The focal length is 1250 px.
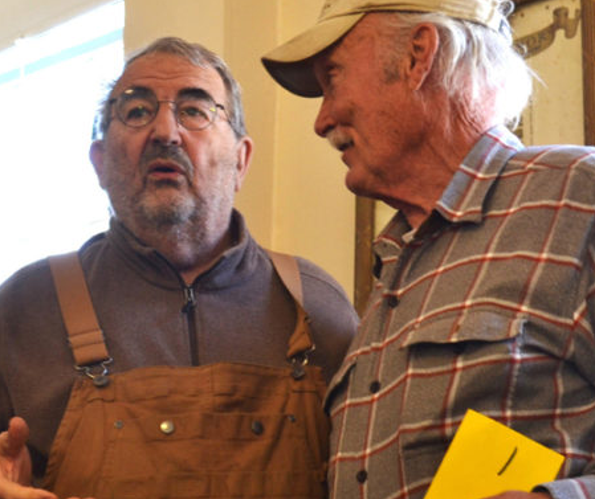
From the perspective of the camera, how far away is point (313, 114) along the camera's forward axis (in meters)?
3.13

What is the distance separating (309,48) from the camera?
1933 mm

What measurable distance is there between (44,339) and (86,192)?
7.04 feet

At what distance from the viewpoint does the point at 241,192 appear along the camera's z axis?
313 centimetres

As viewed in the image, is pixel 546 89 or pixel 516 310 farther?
pixel 546 89

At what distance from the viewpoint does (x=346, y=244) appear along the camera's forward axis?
3.00 metres

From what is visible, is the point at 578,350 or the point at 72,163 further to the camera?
the point at 72,163

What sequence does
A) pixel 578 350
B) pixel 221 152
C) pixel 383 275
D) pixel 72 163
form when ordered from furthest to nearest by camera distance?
pixel 72 163, pixel 221 152, pixel 383 275, pixel 578 350

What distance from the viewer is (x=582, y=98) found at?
2439 mm

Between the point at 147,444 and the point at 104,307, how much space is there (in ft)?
0.93

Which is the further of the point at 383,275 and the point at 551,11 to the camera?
the point at 551,11

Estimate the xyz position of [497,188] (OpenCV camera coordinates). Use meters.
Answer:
(0.27, -0.08, 1.72)

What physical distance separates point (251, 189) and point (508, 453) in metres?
1.74

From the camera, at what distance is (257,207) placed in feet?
10.3

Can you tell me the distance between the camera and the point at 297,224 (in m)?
3.14

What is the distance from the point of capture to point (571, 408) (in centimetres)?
153

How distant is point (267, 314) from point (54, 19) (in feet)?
7.43

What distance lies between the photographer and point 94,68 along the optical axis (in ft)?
13.4

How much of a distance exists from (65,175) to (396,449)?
2820 millimetres

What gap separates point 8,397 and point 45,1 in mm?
2430

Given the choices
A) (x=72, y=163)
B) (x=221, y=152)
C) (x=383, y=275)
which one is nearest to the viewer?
(x=383, y=275)

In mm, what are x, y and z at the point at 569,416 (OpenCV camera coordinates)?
(333, 205, 1534)

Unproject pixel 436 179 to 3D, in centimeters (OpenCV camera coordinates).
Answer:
(21, -10, 185)
